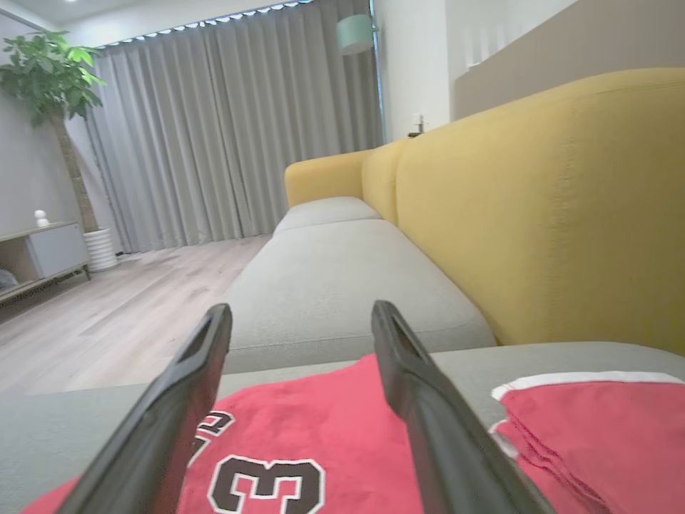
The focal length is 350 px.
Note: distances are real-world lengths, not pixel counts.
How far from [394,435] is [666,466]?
6.37 inches

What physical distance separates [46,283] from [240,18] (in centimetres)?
288.8

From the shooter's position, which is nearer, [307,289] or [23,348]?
[307,289]

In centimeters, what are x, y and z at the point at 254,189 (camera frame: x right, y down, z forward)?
(-90.2, -68.7, 356.5)

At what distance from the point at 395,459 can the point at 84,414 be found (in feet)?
1.157

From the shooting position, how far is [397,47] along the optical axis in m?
2.540

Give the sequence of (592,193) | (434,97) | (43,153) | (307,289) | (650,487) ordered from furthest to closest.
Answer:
(43,153), (434,97), (307,289), (592,193), (650,487)

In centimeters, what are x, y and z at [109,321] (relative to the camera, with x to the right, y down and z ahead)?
(-120.8, 33.1, 166.7)

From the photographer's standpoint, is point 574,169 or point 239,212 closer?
point 574,169

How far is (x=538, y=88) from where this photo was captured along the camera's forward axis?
3.528ft

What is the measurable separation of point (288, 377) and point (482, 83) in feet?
4.626

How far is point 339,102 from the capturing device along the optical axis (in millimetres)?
3444

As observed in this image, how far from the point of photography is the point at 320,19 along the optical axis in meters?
3.280

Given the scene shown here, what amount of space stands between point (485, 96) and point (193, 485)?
1.537 m

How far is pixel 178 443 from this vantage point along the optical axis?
64mm

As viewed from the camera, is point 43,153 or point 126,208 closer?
point 43,153

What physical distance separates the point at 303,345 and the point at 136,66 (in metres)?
3.816

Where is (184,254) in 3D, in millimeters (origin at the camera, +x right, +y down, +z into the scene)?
(-1483, -29, 3160)

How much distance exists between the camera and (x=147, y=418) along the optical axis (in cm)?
6.3

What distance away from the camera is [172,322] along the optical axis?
158.2cm

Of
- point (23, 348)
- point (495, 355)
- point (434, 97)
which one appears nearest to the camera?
point (495, 355)

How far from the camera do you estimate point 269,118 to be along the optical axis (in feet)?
11.248

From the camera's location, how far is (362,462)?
0.251 meters
